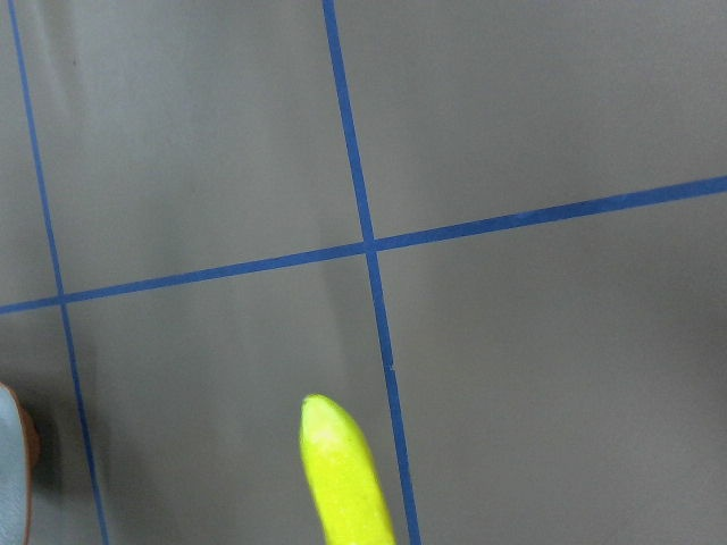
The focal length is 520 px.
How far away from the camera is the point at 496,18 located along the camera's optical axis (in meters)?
0.383

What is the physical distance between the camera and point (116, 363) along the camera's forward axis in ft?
1.917

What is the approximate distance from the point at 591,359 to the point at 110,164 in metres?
0.504

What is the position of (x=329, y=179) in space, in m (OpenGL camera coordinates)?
(-0.029, 0.078, -0.452)

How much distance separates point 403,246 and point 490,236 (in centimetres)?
7.0

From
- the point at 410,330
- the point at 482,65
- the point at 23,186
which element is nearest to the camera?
the point at 482,65

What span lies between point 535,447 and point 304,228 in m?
0.261

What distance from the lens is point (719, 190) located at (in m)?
0.336

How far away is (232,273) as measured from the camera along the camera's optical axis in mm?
505

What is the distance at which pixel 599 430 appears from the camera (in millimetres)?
379

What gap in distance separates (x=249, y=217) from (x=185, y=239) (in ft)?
0.267

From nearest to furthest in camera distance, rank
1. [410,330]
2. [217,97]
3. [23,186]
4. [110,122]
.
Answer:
1. [410,330]
2. [217,97]
3. [110,122]
4. [23,186]

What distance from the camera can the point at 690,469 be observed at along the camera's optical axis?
0.357 m

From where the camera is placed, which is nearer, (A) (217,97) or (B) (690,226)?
(B) (690,226)

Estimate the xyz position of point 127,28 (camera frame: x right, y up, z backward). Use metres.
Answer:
(-0.241, 0.247, -0.533)

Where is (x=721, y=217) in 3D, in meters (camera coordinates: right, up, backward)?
(0.231, 0.034, -0.336)

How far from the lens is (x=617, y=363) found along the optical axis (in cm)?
37.0

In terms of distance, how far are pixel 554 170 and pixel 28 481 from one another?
636mm

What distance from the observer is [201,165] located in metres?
0.509

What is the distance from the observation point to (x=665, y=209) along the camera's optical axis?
35.0 centimetres

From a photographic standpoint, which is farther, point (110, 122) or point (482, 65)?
point (110, 122)

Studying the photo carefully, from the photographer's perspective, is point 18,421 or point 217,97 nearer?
point 217,97

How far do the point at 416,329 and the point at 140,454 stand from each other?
1.189 ft
